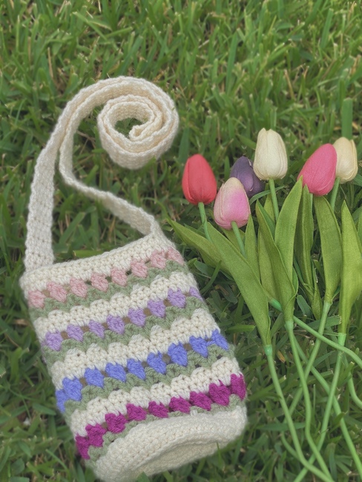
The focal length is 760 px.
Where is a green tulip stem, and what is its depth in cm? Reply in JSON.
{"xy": [305, 396], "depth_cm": 57.7}
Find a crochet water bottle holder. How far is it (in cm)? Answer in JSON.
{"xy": [127, 311], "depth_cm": 59.0}
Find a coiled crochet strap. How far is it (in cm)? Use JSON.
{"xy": [112, 142], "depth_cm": 64.7}
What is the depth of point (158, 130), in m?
0.658
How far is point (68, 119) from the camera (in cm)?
65.7
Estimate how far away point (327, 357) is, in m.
0.626
